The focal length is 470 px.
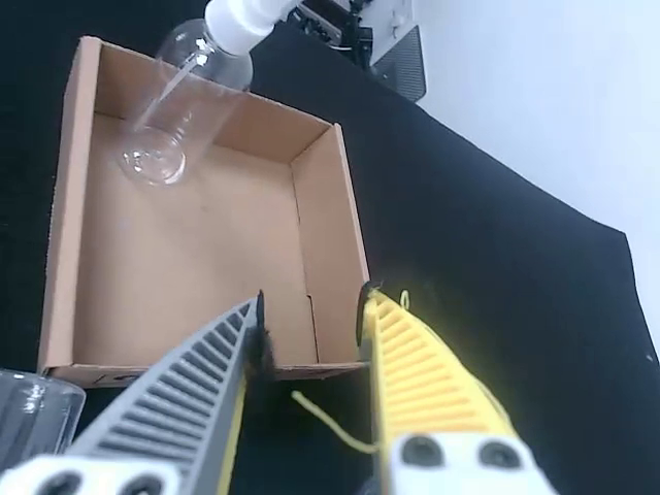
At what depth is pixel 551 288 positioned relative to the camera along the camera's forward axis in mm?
498

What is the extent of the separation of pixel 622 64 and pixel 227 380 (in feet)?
3.437

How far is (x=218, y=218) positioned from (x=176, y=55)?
10.5 centimetres

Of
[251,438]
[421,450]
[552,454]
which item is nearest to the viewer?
[421,450]

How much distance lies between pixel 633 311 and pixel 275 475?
0.558m

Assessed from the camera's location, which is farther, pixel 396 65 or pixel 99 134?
pixel 396 65

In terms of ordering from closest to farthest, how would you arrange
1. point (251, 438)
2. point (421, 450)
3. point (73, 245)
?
1. point (421, 450)
2. point (73, 245)
3. point (251, 438)

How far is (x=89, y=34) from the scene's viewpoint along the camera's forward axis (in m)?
0.292

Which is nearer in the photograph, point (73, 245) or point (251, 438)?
point (73, 245)

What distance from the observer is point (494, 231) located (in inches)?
18.88

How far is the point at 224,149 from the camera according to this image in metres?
0.318

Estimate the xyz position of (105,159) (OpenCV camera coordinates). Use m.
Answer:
(-0.120, -0.047, 0.265)

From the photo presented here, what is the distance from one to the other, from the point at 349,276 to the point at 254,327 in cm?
16.5

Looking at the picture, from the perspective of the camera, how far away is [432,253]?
0.401 m

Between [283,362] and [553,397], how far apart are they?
27.1 centimetres

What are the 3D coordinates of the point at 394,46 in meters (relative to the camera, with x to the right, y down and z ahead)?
(0.241, -0.627, 1.512)

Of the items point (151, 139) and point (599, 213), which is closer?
point (151, 139)

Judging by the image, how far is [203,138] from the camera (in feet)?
0.808

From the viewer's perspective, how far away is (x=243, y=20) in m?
0.176

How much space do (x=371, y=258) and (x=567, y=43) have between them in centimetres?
90.8

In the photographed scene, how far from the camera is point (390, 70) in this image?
149.0 centimetres

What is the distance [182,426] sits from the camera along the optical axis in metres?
0.086

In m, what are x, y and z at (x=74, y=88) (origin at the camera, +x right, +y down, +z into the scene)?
(-0.116, -0.073, 0.224)
